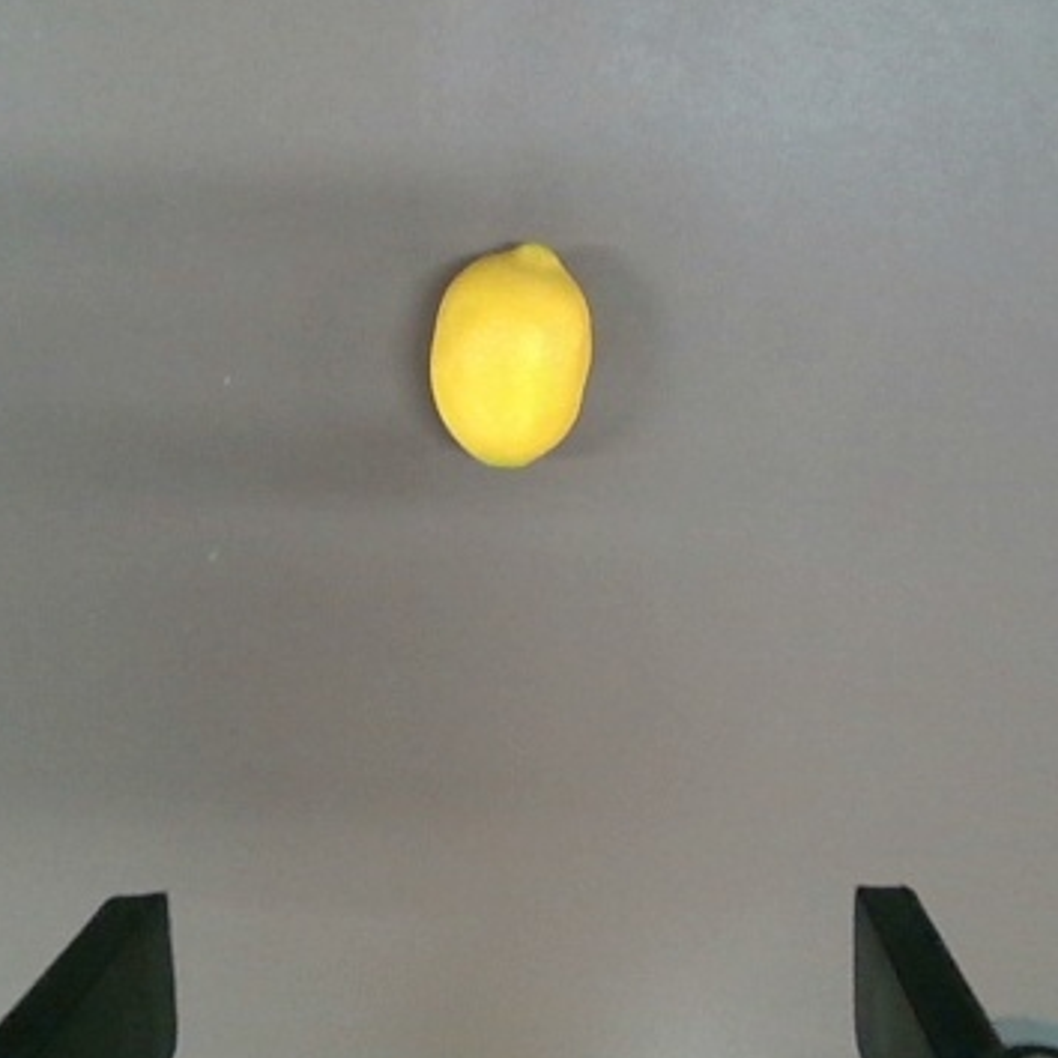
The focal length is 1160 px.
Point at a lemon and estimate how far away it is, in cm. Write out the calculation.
Position in the image: (512, 318)
Opposite edges: (511, 249), (511, 464)
Apparent span = 464 - 249 = 215 px
True span ≈ 8.6 cm
Distance from the camera = focal length × true span / apparent span = 1160 × 8.6 / 215 = 46.4 cm
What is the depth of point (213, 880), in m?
0.585
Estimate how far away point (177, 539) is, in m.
0.530
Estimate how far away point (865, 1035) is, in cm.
14.1
